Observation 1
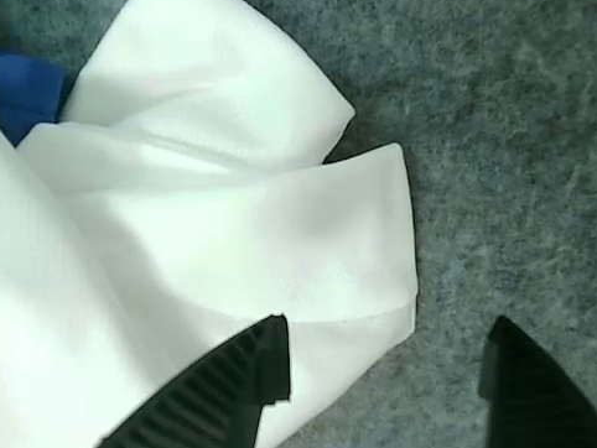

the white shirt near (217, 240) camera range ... 141 millimetres.
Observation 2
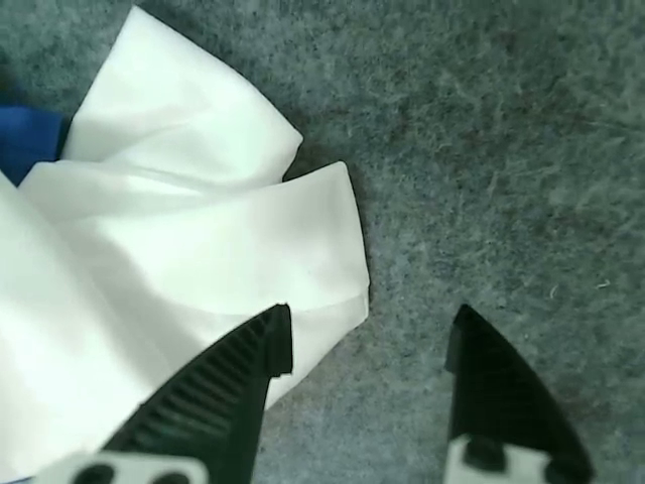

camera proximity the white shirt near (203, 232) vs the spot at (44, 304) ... The spot at (44, 304).
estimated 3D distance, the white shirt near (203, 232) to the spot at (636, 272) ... 159 millimetres.
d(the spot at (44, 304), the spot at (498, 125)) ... 147 millimetres.
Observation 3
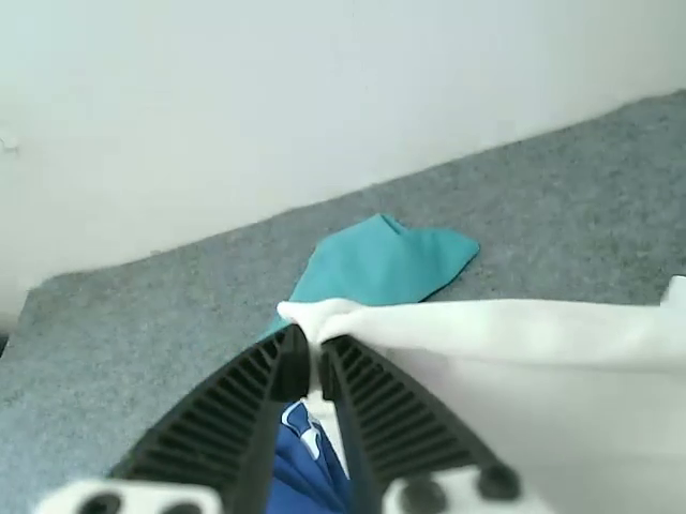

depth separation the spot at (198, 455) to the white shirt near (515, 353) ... 65 millimetres.
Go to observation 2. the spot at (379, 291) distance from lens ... 175 millimetres.
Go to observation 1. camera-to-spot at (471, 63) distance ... 155 millimetres.
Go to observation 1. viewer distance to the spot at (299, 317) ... 153 millimetres.
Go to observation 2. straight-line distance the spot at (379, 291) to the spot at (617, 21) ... 119 millimetres.
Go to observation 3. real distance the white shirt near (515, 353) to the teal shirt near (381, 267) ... 285 millimetres.
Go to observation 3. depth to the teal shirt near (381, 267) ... 433 millimetres.
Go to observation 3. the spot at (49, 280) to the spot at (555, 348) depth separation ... 494 millimetres.
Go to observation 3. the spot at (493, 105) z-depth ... 533 millimetres.
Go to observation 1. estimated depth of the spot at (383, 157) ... 153 millimetres.
